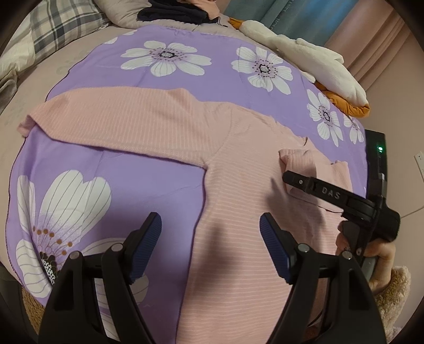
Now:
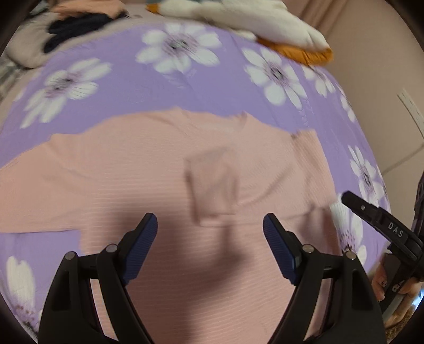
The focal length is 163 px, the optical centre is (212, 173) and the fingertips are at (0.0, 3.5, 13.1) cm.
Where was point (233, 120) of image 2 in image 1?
[301, 139]
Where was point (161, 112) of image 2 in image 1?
[260, 114]
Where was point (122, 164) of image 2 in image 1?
[239, 136]
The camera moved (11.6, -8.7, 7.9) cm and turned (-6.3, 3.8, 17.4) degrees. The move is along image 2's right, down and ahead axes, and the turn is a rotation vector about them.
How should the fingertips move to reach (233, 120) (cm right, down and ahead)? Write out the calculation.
Same point in image 1: (301, 139)
Lens distortion: too large to triangulate
Depth ≈ 26.9 cm
Right of the camera ≈ 3.7 cm
Down from the camera ≈ -9.1 cm
Offset = (right, down, depth) − fingertips = (3.7, -9.1, 26.9) − (0.0, 3.5, 13.1) = (3.7, -12.6, 13.8) cm
Between the fingers? no
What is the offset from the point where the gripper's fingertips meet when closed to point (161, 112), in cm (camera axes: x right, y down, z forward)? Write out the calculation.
Same point in image 1: (260, 114)
Lens distortion: too large to triangulate
Depth ≈ 22.9 cm
Right of the camera ≈ -7.9 cm
Down from the camera ≈ -9.3 cm
Offset = (right, down, depth) − fingertips = (-7.9, -9.3, 22.9) − (0.0, 3.5, 13.1) = (-7.9, -12.8, 9.8) cm
Between the fingers? no
